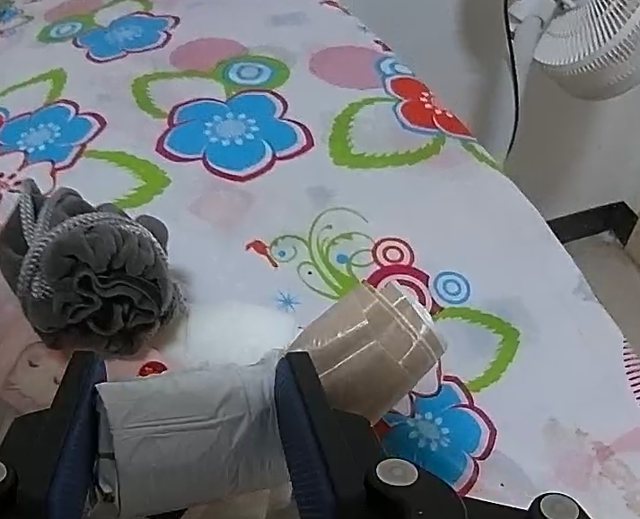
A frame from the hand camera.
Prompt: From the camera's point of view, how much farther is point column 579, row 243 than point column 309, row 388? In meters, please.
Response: 1.173

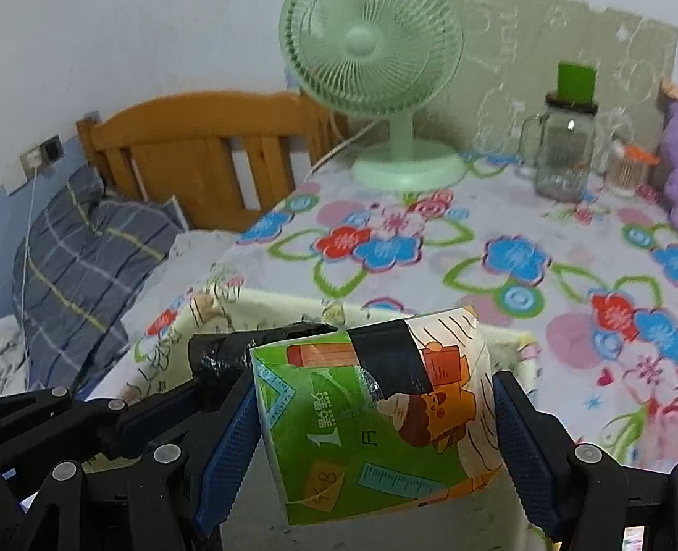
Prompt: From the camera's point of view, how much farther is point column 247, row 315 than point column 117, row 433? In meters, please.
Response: 0.122

